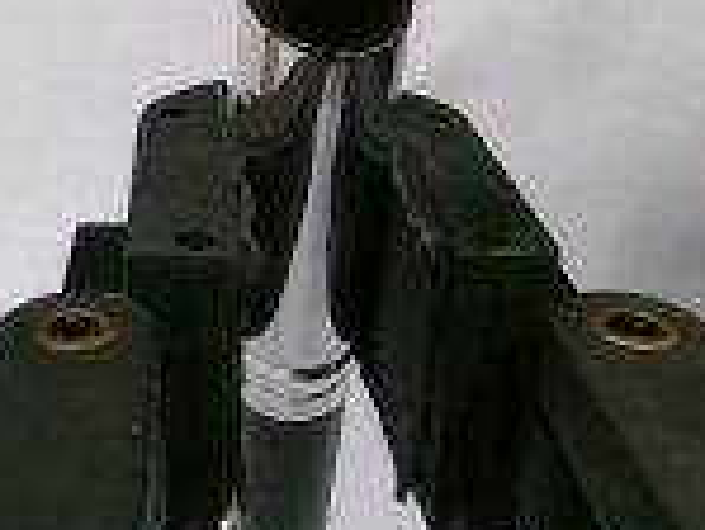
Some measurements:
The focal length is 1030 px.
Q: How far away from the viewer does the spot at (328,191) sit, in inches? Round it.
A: Close to 4 in.
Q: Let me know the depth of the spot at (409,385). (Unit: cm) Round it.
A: Roughly 9 cm.
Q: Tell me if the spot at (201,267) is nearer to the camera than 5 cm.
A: No.
